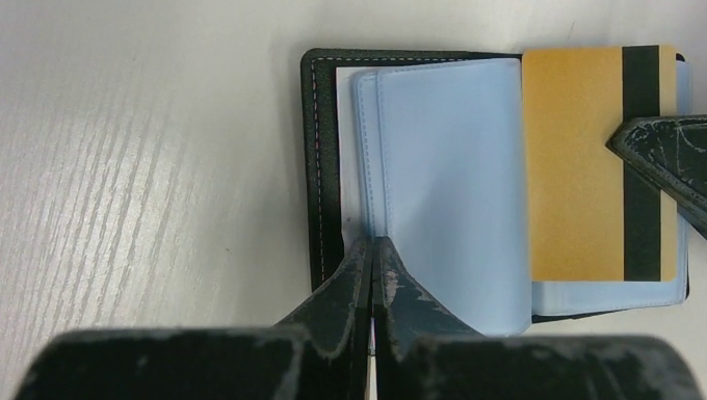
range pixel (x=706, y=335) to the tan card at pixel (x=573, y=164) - 5.1 in
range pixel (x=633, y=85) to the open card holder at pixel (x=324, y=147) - 4.3 in
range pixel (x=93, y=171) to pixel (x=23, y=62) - 1.3 in
